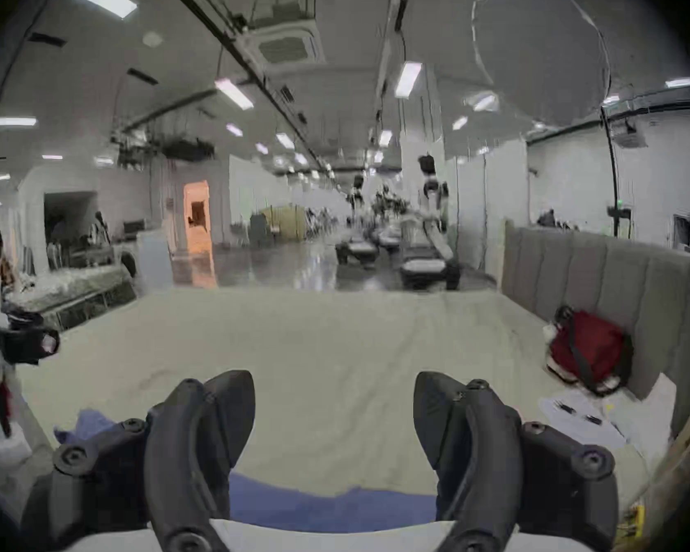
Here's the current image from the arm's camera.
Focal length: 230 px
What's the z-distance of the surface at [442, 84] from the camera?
4.83 m
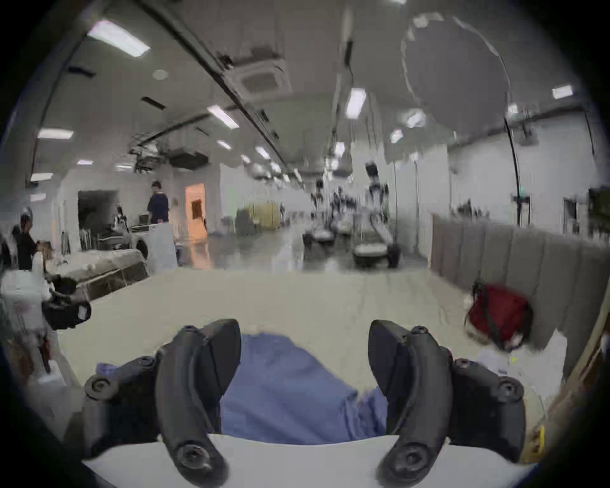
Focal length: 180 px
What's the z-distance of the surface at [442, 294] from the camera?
0.70 m
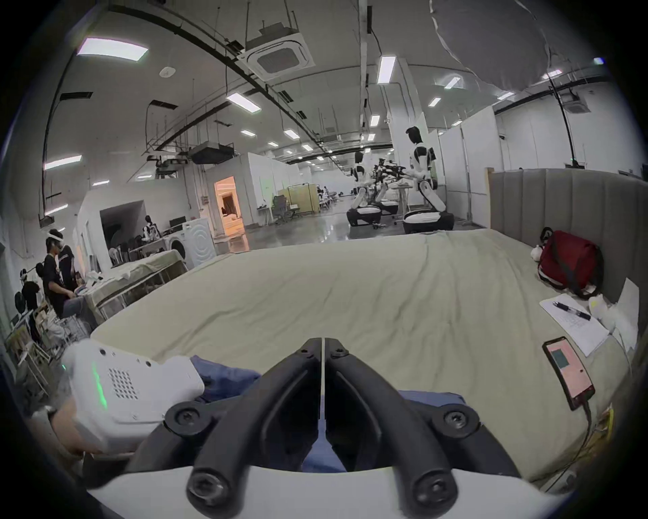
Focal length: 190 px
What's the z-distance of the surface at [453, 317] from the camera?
0.34 m
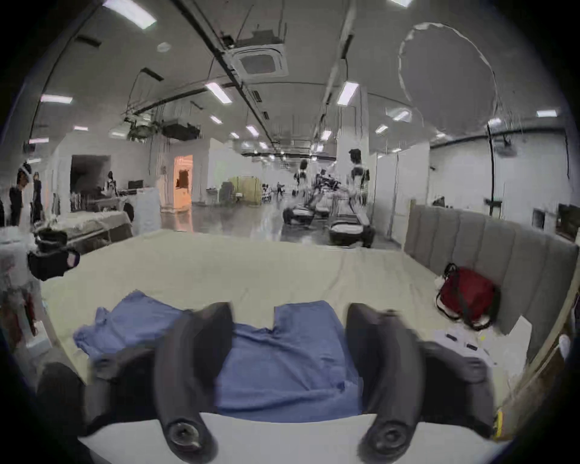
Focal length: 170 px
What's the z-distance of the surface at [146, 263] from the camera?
0.61 m
